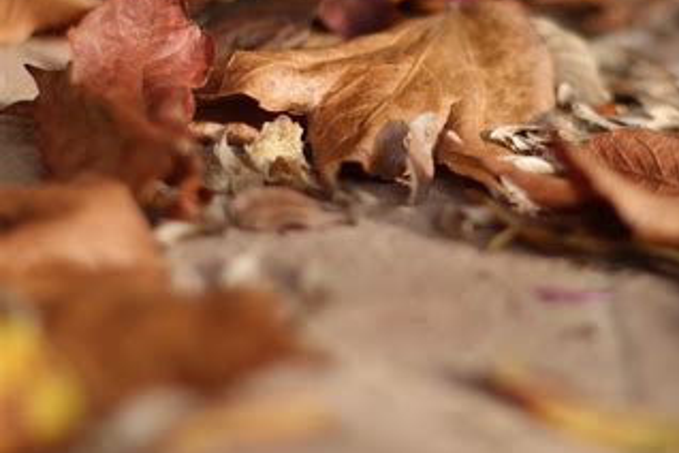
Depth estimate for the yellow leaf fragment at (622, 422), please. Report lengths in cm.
36 centimetres

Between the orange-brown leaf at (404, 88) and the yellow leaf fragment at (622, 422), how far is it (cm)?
14 centimetres

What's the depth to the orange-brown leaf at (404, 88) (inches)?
19 inches

